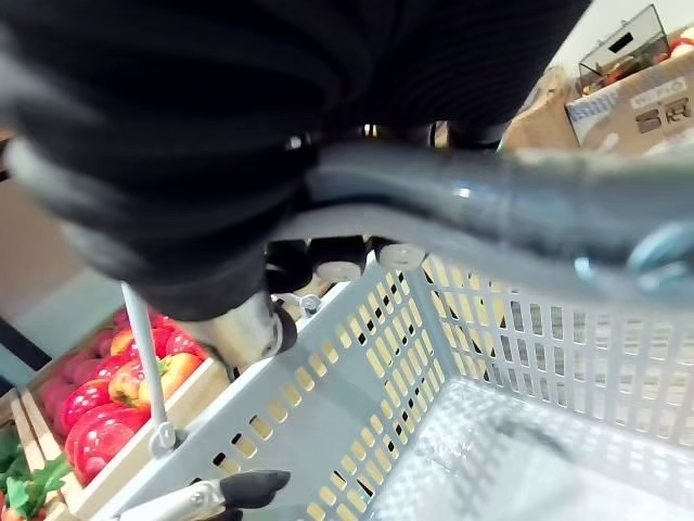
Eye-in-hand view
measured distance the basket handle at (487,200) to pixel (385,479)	0.294 m.
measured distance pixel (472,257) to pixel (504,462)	0.273 m.
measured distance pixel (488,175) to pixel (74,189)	0.073 m.
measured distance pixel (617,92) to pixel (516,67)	1.380 m.
